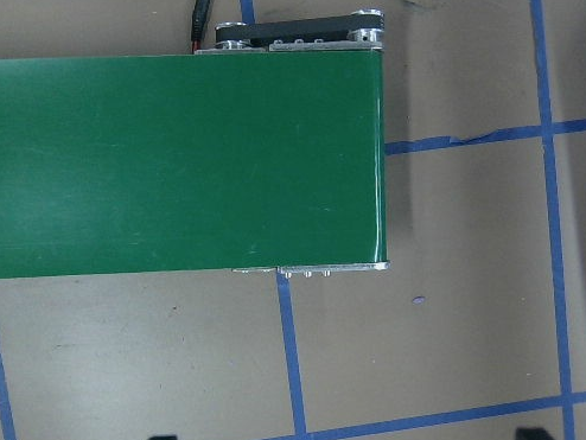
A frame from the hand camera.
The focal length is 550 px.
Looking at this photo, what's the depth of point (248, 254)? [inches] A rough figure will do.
15 in.

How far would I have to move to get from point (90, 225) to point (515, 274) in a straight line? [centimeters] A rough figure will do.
35 cm.

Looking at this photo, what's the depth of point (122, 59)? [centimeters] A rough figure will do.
38 cm.

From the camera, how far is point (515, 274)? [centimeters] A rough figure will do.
47 cm.

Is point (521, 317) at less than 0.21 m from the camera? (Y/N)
N.

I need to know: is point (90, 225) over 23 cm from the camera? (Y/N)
Y.

